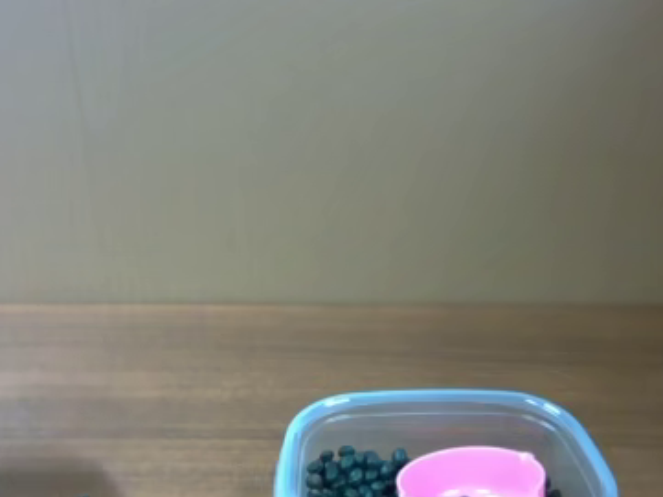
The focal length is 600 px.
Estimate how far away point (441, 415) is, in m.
0.346
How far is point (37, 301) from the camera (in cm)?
60.9
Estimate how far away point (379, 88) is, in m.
0.550
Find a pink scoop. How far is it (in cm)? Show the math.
Position in the image: (496, 475)
Endpoints: (397, 489), (544, 489)
Size in pixels = 544 - 397 = 147 px
Physical size ≈ 7.2 cm
Distance from the camera = focal length * physical size / size in pixels = 600 * 7.2 / 147 = 29.4 cm
